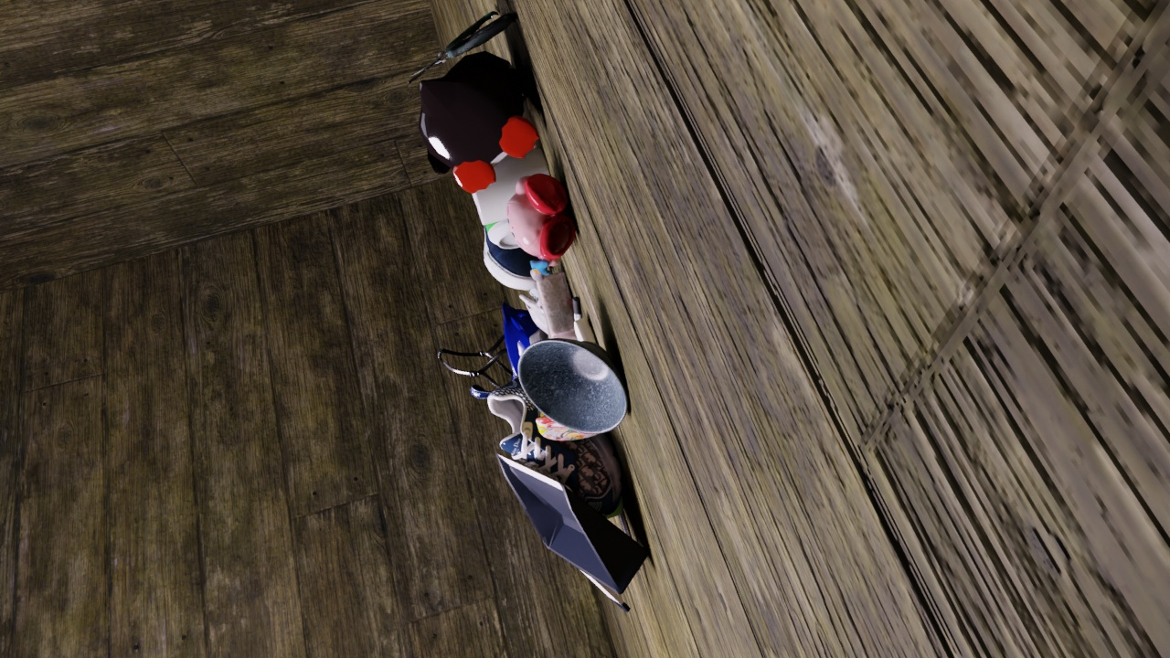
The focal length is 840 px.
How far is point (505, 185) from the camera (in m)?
1.051
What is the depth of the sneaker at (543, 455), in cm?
121.3
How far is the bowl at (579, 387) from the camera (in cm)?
96.4
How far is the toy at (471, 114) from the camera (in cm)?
102.8
